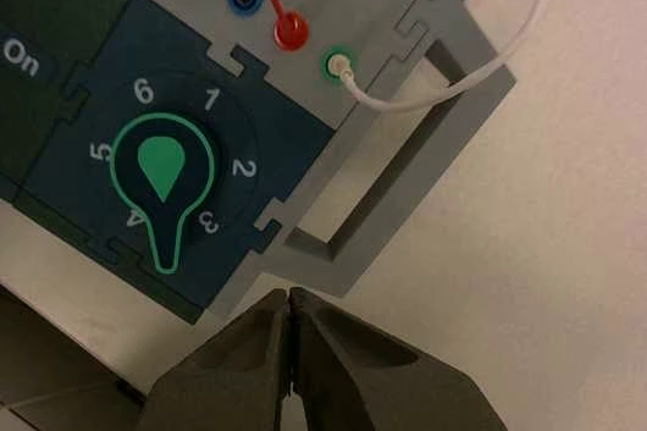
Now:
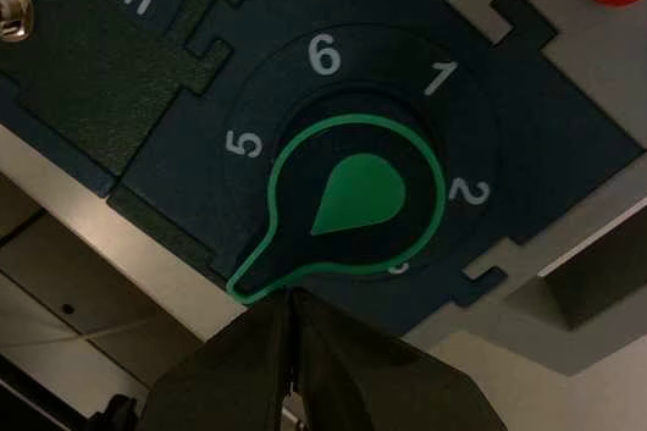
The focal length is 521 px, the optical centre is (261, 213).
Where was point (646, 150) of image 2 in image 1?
[335, 131]
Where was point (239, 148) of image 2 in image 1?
[99, 155]
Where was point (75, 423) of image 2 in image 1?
out of view
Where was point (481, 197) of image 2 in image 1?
[252, 171]
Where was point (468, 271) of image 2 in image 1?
[257, 225]
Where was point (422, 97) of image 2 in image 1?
[205, 111]
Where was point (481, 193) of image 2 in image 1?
[251, 168]
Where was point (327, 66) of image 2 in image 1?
[146, 98]
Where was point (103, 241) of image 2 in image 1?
[20, 283]
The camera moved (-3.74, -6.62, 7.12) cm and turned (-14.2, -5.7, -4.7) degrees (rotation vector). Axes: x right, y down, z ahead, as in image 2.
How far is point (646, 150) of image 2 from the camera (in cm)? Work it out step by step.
Same point in image 1: (335, 131)
Lens distortion: small
With the camera's turn undone = (335, 131) rotated by (14.2, 5.7, 4.7) degrees = (409, -4)
Parallax in x = 409 - 646 = -237 px
Pixels from centre = 409 - 261 = 148 px
Depth = (focal length * move right - pixels from centre * move ahead) / parallax = (521 * (-3.74) - 148 * 7.12) / (-237) = (-1948.54 - 1053.76) / (-237) = -3002.3 / (-237) = 12.7 cm
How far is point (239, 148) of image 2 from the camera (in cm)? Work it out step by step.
Same point in image 1: (99, 155)
Lens distortion: small
With the camera's turn undone = (99, 155) rotated by (14.2, 5.7, 4.7) degrees = (157, 9)
Parallax in y = 9 - 148 = -139 px
Pixels from centre = 9 - 213 = -204 px
Depth = (focal length * move down - pixels from centre * move ahead) / parallax = (521 * (-6.62) - (-204) * 7.12) / (-139) = (-3449.02 - (-1452.48)) / (-139) = -1996.54 / (-139) = 14.4 cm
